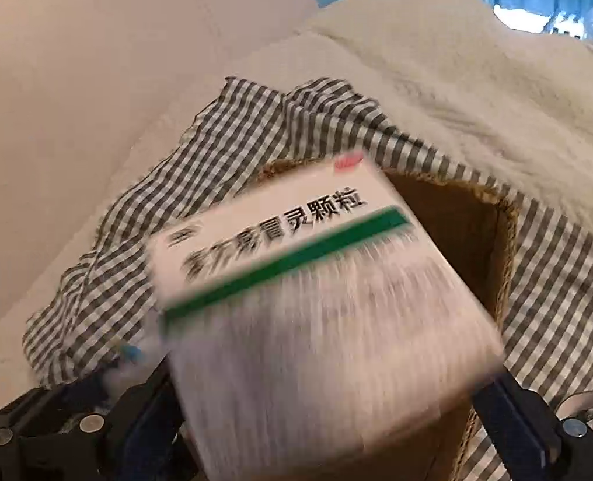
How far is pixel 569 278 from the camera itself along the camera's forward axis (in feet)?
0.97

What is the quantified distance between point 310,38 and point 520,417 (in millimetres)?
770

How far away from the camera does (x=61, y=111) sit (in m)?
0.46

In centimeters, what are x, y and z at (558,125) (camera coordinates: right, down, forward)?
(37.5, -17.1, 39.8)

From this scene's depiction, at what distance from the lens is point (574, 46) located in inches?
19.63

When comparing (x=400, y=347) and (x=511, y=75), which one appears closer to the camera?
(x=400, y=347)

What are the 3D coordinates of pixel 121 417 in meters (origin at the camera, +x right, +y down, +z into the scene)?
(-0.045, 0.044, 0.075)

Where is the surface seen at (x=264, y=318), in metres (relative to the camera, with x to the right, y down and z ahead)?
(-0.009, 0.020, 0.091)

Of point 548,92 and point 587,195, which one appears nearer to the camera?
point 587,195

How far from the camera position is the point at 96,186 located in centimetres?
56.7

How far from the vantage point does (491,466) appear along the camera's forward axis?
0.23 meters

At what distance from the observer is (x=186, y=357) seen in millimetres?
91

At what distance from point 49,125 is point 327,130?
0.44 meters

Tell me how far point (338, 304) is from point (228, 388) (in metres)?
0.04

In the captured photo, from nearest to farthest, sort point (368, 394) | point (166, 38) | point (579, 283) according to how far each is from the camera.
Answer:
point (368, 394)
point (579, 283)
point (166, 38)

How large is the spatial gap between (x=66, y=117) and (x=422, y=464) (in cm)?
65.8

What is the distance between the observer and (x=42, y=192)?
19.25 inches

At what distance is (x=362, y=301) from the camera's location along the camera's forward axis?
0.09 m

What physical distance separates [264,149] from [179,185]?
4.98 inches

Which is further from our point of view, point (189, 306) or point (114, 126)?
point (114, 126)

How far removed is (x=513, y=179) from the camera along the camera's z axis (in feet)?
1.20

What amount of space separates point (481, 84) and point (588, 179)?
0.23 meters

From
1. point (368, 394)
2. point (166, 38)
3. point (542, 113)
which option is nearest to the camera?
point (368, 394)
